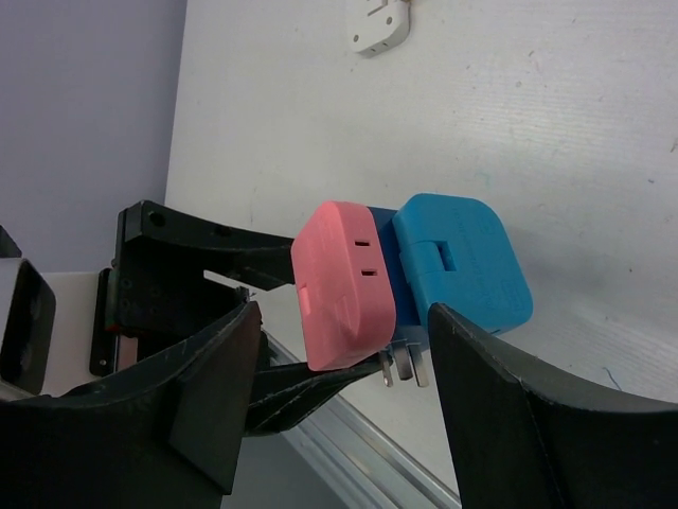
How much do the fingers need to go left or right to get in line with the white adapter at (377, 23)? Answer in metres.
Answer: 0.025 metres to the right, roughly.
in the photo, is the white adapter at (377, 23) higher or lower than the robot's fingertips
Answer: The white adapter at (377, 23) is higher in the photo.
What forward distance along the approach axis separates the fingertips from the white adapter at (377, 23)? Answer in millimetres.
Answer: About 271 millimetres.
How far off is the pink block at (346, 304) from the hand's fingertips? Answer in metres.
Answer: It's 0.006 metres.
